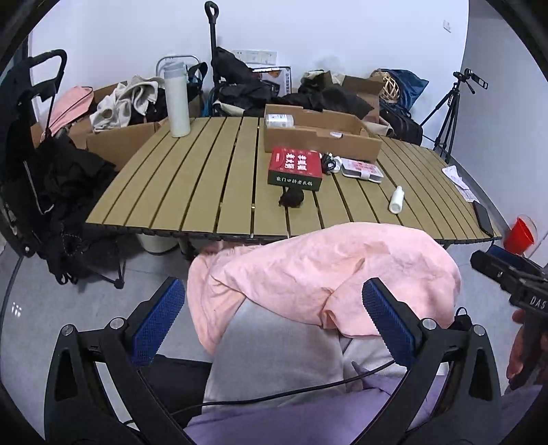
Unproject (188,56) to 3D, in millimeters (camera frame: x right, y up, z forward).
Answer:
(-481, 921, 874)

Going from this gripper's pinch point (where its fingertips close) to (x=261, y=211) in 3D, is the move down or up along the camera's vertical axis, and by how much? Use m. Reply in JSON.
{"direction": "up", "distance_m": 0.046}

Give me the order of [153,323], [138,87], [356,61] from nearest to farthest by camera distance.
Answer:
1. [153,323]
2. [138,87]
3. [356,61]

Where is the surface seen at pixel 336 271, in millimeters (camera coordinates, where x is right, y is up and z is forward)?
(69, -58, 212)

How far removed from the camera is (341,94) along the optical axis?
25.92 inches

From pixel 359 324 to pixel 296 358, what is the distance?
78 mm

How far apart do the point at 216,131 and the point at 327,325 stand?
580 mm

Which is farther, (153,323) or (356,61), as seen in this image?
(356,61)

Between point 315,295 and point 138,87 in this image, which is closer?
point 315,295

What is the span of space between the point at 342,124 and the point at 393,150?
20.3cm

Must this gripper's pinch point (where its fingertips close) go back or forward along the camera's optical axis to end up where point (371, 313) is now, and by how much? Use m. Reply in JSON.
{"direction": "back", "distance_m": 0.041}

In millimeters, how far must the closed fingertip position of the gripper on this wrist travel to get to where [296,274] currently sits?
109

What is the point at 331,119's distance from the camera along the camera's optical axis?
636 millimetres

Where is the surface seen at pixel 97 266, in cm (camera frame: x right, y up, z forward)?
(-79.0, -22.1, 69.0)

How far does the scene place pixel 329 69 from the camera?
3.128 feet

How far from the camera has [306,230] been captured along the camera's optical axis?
34.0 centimetres

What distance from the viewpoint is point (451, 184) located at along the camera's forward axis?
537 millimetres

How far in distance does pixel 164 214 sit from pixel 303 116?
20.61 inches

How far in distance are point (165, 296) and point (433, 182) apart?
2.372ft

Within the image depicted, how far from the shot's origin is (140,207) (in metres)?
0.34

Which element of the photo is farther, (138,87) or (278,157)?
(138,87)

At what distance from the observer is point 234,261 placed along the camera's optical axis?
0.29 m

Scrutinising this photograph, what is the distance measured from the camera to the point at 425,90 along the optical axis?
945mm

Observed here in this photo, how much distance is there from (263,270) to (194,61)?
4.056ft

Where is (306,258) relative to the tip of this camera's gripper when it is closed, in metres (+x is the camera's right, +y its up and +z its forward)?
(0.039, -0.012, 0.108)

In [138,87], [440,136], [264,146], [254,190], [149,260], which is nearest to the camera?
[254,190]

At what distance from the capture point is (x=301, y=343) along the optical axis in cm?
20.8
